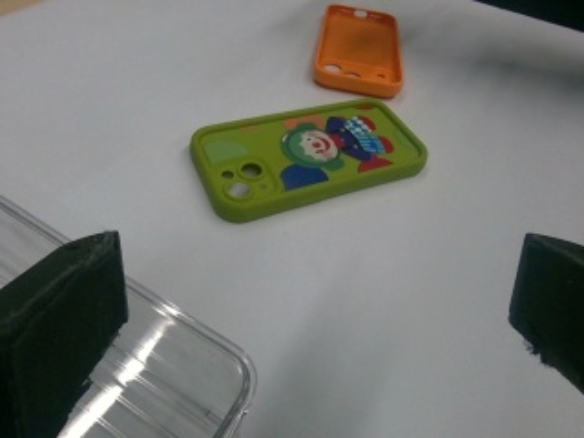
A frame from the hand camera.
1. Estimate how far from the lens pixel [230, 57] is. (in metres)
0.340
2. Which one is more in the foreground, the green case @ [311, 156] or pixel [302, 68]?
green case @ [311, 156]
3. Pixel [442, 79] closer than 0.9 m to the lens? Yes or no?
yes
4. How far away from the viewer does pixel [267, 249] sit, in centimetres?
21.8
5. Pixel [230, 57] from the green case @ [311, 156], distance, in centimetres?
14.5
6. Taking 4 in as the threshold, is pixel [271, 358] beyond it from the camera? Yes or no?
yes
